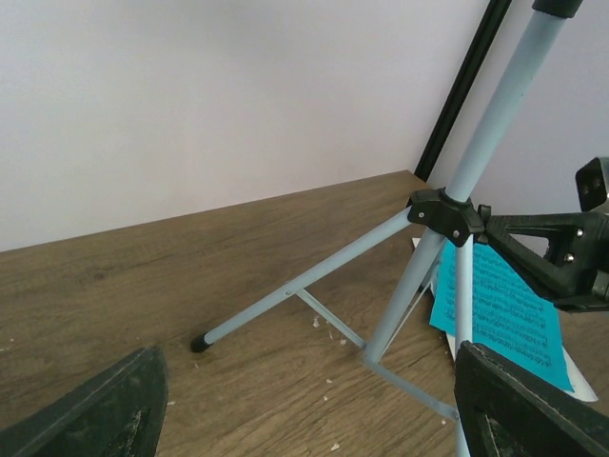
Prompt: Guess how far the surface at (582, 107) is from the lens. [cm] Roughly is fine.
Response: It's roughly 67 centimetres from the lens.

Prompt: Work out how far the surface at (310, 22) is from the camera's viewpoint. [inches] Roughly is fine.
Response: Close to 22 inches.

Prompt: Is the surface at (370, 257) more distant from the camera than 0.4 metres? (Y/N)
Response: Y

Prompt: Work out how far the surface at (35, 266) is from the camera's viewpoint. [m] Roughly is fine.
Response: That's 0.50 metres.

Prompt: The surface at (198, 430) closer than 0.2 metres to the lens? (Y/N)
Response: N

